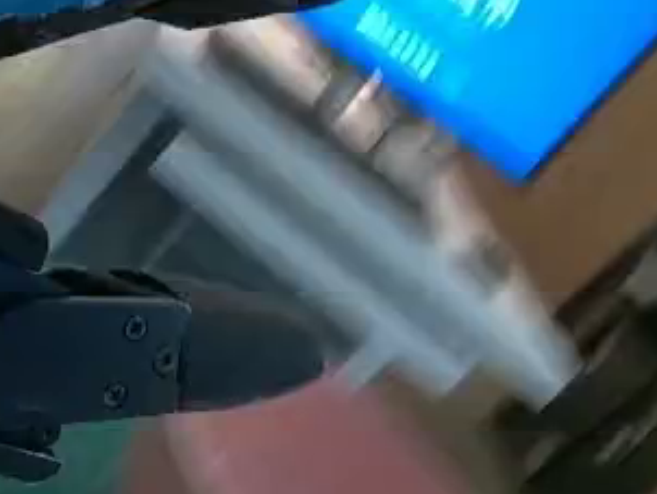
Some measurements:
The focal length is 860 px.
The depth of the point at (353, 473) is 0.423 m.
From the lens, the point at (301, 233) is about 1.081 m away.
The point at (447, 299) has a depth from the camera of 1.118 m.
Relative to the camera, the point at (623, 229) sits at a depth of 3.278 m.
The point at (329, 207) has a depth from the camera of 1.053 m.
